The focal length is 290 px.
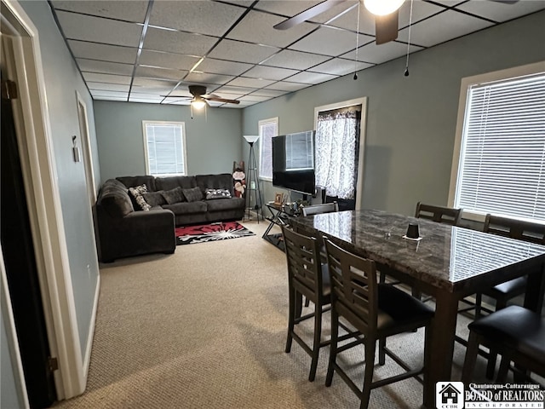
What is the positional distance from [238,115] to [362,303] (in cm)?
637

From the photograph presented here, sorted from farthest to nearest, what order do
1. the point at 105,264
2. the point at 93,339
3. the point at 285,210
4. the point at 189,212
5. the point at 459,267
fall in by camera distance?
1. the point at 189,212
2. the point at 285,210
3. the point at 105,264
4. the point at 93,339
5. the point at 459,267

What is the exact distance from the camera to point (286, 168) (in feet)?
15.5

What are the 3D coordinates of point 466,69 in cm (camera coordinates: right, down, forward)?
(174, -122, 262)

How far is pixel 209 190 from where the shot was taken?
6.27m

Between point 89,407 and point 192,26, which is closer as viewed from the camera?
point 89,407

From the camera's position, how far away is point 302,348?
6.75 ft

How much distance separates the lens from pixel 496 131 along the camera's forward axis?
8.21 feet

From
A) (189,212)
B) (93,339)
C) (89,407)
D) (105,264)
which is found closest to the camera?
(89,407)

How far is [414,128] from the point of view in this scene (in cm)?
313

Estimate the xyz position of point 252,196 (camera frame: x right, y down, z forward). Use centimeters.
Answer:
(-47, -19, 691)

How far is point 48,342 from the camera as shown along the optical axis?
1.68 meters

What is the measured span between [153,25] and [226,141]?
4718 millimetres

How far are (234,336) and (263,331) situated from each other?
24cm

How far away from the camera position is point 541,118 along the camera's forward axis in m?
2.23

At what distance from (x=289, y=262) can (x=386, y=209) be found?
1976 millimetres

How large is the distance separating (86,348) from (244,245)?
2671 mm

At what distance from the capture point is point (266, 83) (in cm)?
445

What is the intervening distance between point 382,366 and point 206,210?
4470mm

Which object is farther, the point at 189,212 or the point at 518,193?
the point at 189,212

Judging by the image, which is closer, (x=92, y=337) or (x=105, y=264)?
(x=92, y=337)

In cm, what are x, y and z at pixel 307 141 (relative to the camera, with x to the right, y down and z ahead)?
(50, -89, 410)

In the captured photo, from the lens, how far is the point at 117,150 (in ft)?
19.9
